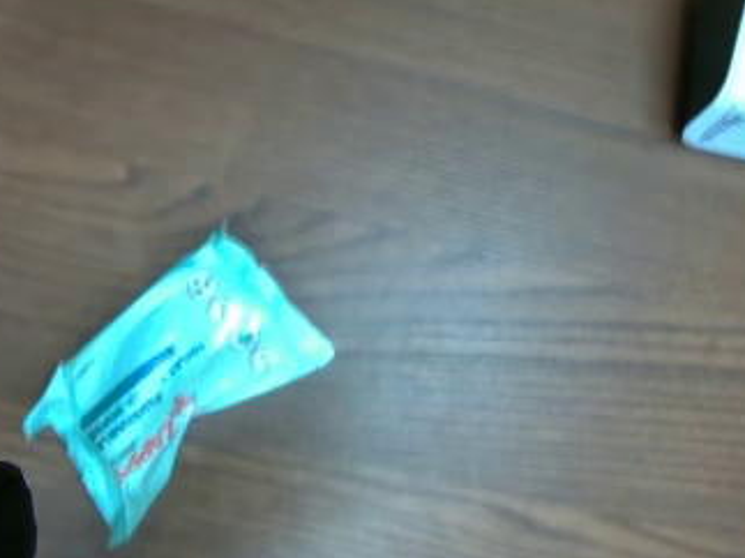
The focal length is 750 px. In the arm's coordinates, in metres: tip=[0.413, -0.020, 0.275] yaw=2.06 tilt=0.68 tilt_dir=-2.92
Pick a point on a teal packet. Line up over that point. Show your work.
Teal packet: pixel (211, 340)
Where the gripper would land: (286, 420)
Error right in the image ≈ -0.037 m
Error up in the image ≈ 0.035 m
Image right, in the arm's axes = (cos(yaw), sin(yaw)) = (cos(2.06), sin(2.06)) = (-0.470, 0.883)
Image up, in the arm's axes = (-sin(yaw), cos(yaw)) = (-0.883, -0.470)
Move = error right * image right + error up * image up = -0.037 * (-0.470, 0.883) + 0.035 * (-0.883, -0.470) = (-0.014, -0.049) m
Goal = tip + move = (0.413, -0.020) + (-0.014, -0.049) = (0.399, -0.069) m
Length of the move = sqrt((-0.014)^2 + (-0.049)^2) = 0.051 m
Lined up before moving (within 0.02 m)? 0.051 >= 0.02, so no
